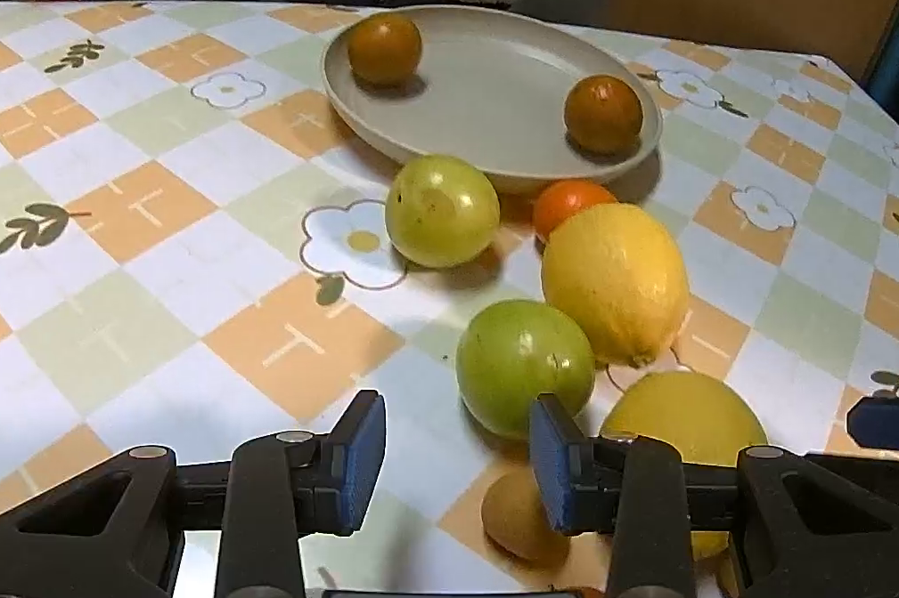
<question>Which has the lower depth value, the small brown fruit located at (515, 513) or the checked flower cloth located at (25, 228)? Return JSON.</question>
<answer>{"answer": "small brown fruit"}</answer>
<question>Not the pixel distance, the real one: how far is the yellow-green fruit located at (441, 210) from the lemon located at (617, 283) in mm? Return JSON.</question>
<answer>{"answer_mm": 74}</answer>
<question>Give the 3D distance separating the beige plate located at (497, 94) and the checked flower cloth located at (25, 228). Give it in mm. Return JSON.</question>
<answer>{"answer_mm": 275}</answer>
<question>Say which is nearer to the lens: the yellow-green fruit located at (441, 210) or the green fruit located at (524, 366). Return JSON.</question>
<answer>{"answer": "green fruit"}</answer>
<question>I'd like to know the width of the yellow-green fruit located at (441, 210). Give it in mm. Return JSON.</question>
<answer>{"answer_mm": 46}</answer>
